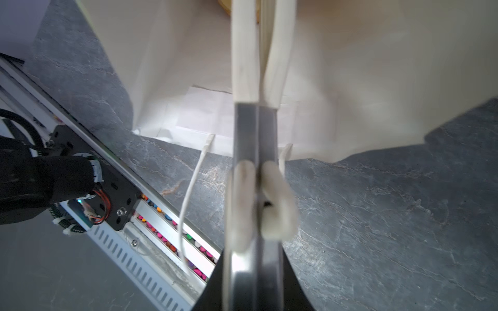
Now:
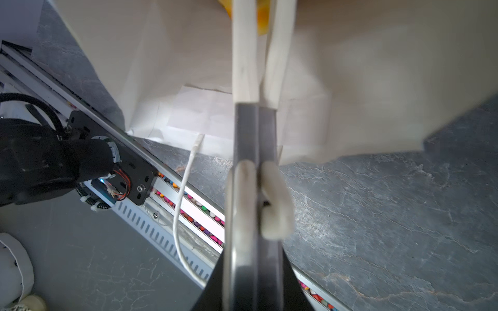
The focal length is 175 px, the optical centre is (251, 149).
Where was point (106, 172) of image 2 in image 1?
[85, 192]
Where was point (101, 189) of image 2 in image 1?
[79, 211]
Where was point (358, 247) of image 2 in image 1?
[356, 289]
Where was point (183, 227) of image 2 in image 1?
[164, 257]
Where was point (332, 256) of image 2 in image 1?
[327, 298]
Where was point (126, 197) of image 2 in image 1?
[104, 221]
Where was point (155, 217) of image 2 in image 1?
[134, 245]
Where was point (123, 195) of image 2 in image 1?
[100, 219]
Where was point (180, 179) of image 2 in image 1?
[165, 203]
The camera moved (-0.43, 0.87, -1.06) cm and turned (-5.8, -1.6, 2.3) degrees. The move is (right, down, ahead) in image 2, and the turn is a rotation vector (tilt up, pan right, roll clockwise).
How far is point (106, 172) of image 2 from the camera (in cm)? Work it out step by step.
In image 1: (85, 192)
Lens distortion: small
Without the rotation = (85, 192) rotated by (5.8, 1.6, -2.3) degrees = (99, 179)
Disparity in x = 99 - 106 = -7 px, too small to triangulate
Depth by eye ≈ 29.3 cm
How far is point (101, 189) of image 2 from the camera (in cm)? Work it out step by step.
In image 1: (79, 211)
Lens distortion: small
Without the rotation = (79, 211) rotated by (5.8, 1.6, -2.3) degrees = (96, 197)
Disparity in y = 197 - 189 = 8 px, too small to triangulate
Depth by eye ≈ 33.7 cm
